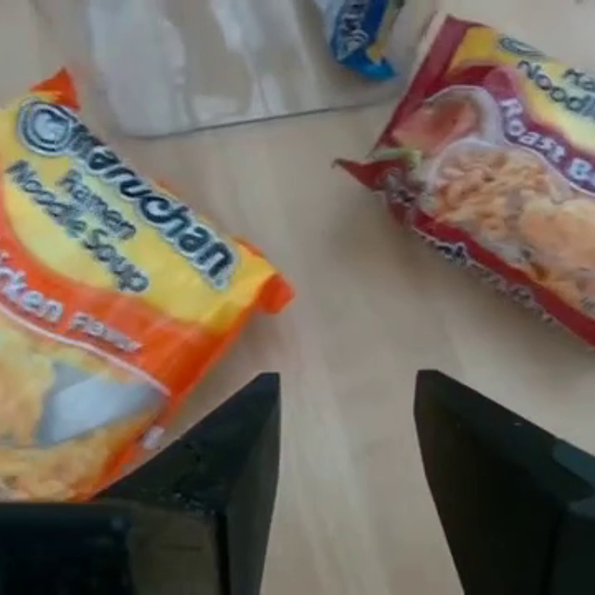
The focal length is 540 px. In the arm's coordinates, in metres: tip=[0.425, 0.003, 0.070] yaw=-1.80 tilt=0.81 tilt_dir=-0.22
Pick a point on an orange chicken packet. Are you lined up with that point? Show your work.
Orange chicken packet: pixel (45, 281)
Going straight down, the gripper lands at: (329, 456)
Gap right in the image ≈ -0.089 m
Gap up in the image ≈ 0.046 m
Image right, in the arm's axes = (cos(yaw), sin(yaw)) = (cos(-1.80), sin(-1.80)) = (-0.227, -0.974)
Image up, in the arm's axes = (-sin(yaw), cos(yaw)) = (0.974, -0.227)
Move = gap right × image right + gap up × image up = -0.089 × (-0.227, -0.974) + 0.046 × (0.974, -0.227) = (0.065, 0.076) m
Goal = tip + move = (0.425, 0.003) + (0.065, 0.076) = (0.490, 0.079) m
Distance to move = √(0.065² + 0.076²) = 0.100 m
Lined up (within 0.02 m)? 0.100 ≥ 0.02, so no
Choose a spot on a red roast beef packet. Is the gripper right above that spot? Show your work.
Red roast beef packet: pixel (557, 182)
Going straight down, the gripper lands at: (329, 456)
Gap right in the image ≈ 0.078 m
Gap up in the image ≈ 0.084 m
Image right, in the arm's axes = (cos(yaw), sin(yaw)) = (cos(-1.80), sin(-1.80)) = (-0.227, -0.974)
Image up, in the arm's axes = (-sin(yaw), cos(yaw)) = (0.974, -0.227)
Move = gap right × image right + gap up × image up = 0.078 × (-0.227, -0.974) + 0.084 × (0.974, -0.227) = (0.064, -0.095) m
Goal = tip + move = (0.425, 0.003) + (0.064, -0.095) = (0.489, -0.092) m
Distance to move = √(0.064² + (-0.095)²) = 0.115 m
Lined up (within 0.02 m)? 0.115 ≥ 0.02, so no
